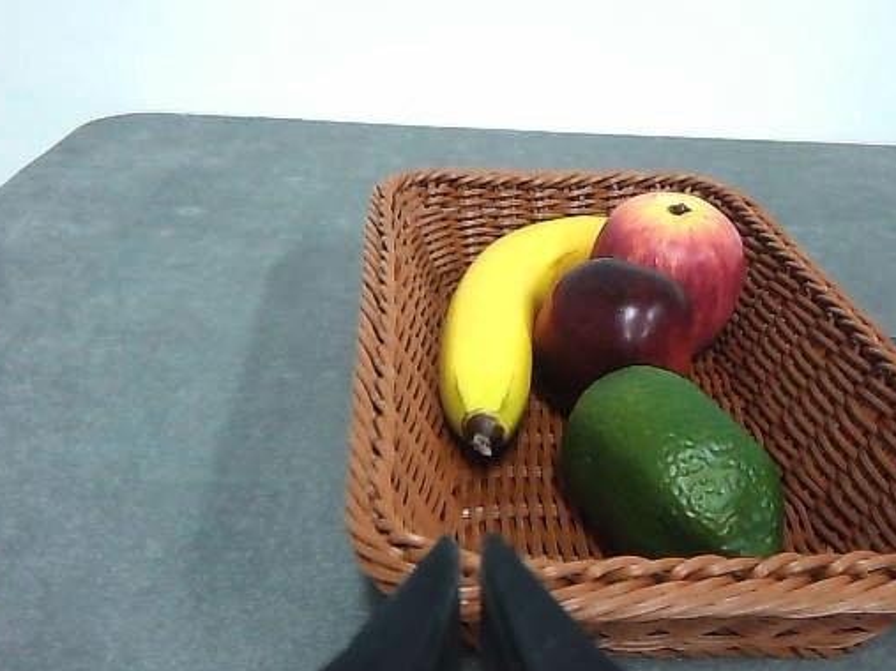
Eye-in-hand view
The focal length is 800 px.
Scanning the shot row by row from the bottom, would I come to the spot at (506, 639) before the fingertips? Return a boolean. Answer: true
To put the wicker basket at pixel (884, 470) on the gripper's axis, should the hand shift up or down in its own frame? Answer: down
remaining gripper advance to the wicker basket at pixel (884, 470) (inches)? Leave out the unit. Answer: 5.3
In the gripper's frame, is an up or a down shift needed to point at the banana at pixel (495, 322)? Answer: down
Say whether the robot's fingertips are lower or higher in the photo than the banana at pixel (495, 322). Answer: lower
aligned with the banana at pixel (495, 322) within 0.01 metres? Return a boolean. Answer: false
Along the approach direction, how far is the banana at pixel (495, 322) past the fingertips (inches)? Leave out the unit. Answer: 7.9
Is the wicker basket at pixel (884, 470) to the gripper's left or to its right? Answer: right
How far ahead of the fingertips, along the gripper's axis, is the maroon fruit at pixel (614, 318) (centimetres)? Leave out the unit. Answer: 18.7
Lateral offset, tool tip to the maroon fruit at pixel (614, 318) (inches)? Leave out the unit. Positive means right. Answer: +2.1
